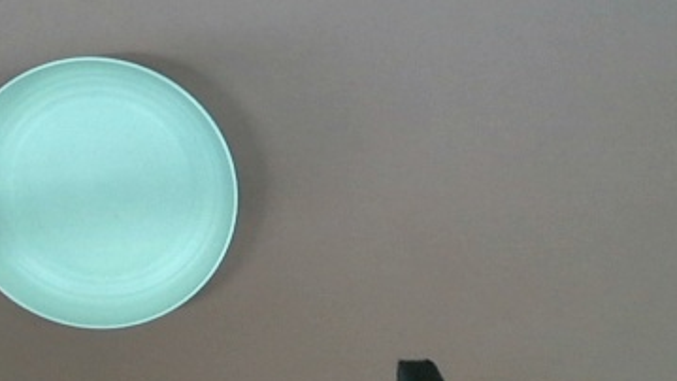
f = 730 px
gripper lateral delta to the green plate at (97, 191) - 9 centimeters left.
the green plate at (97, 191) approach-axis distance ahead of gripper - 43 centimeters.
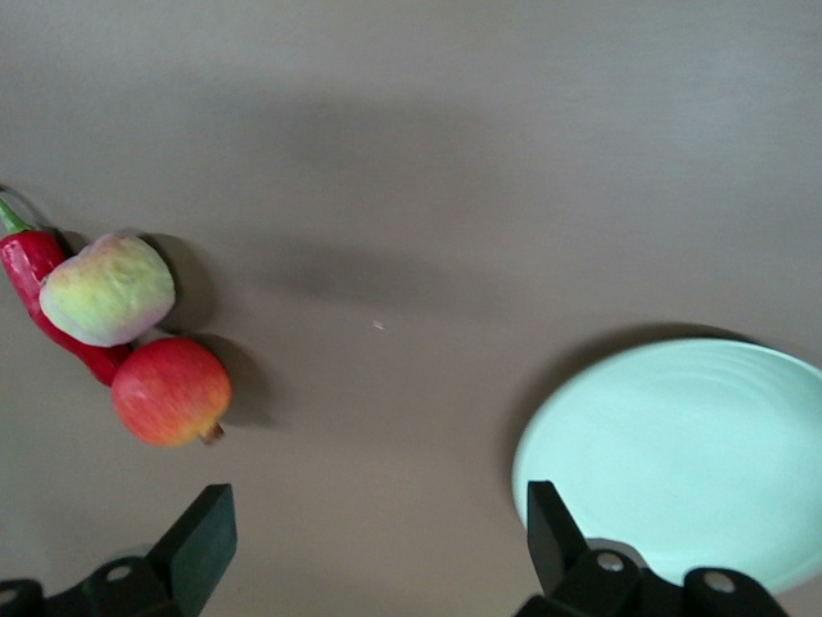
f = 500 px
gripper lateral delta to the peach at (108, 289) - 18 centimeters left.
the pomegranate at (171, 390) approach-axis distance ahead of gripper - 18 centimeters.
